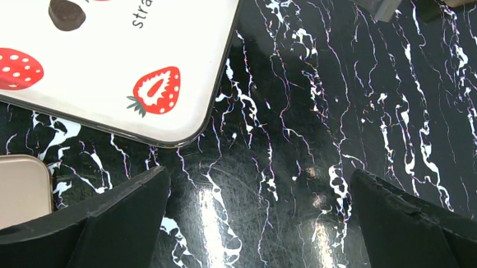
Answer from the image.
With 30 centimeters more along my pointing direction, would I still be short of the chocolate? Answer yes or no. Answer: no
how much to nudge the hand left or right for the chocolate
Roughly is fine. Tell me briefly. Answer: 20 centimeters to the left, approximately.
